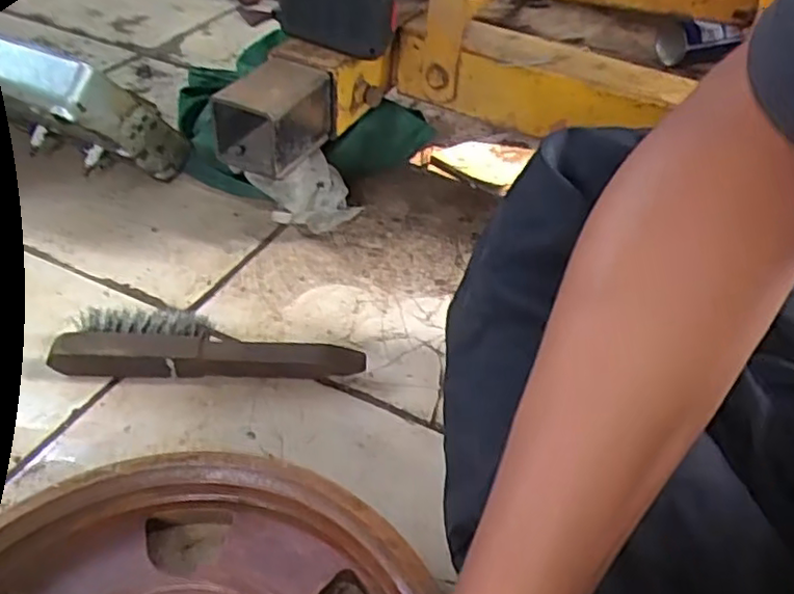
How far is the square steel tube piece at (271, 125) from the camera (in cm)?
60.5
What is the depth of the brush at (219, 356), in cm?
54.6
